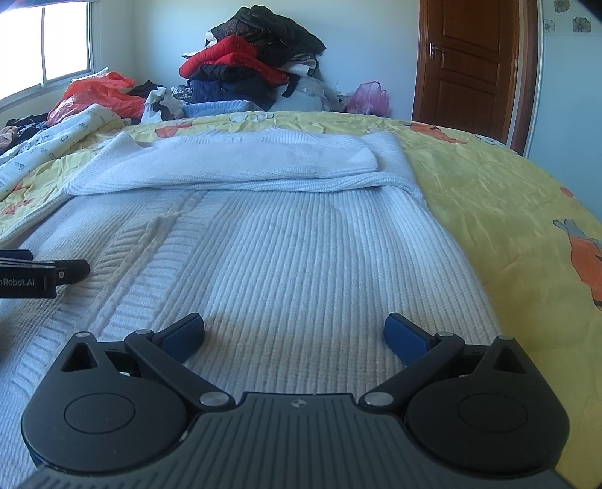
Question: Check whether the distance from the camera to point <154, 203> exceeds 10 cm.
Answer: Yes

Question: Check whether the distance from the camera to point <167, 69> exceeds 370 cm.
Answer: No

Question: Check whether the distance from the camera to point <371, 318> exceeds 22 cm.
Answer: No

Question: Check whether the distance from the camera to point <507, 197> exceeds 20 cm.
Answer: Yes

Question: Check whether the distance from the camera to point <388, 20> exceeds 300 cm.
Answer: No

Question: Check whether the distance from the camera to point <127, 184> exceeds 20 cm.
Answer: Yes

